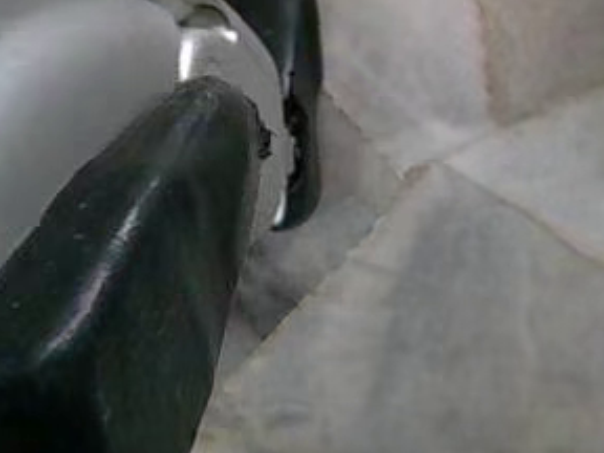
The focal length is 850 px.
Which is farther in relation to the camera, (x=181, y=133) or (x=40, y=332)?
(x=181, y=133)

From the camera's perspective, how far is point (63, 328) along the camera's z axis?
0.209ft

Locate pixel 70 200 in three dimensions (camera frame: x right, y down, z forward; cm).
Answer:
(-1.9, -0.2, 7.5)

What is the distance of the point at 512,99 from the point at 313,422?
29.3 cm

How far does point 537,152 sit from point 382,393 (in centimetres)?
22.2

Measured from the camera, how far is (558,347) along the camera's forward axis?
65.1 centimetres

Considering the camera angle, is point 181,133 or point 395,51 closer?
point 181,133

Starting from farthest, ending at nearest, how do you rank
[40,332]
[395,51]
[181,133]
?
[395,51], [181,133], [40,332]

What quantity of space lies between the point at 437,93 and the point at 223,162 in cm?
52.8

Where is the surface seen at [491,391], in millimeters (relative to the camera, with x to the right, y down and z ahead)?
(149, 129, 666)

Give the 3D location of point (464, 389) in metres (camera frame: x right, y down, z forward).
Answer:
(0.127, 0.126, 0.667)

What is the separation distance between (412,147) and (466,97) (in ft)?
0.18

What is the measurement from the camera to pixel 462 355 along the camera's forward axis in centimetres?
65.9

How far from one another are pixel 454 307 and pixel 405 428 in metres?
0.11

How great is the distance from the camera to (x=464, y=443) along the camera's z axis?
681 millimetres

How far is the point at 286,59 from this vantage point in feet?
1.82

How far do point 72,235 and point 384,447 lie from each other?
2.113ft

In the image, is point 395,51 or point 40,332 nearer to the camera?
point 40,332

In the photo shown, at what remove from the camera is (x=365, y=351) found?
66.3 cm

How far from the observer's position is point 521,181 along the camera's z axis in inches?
24.18

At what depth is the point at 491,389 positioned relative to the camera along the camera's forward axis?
0.67m

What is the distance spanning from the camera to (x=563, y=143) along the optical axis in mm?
603

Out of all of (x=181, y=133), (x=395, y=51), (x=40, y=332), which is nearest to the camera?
(x=40, y=332)
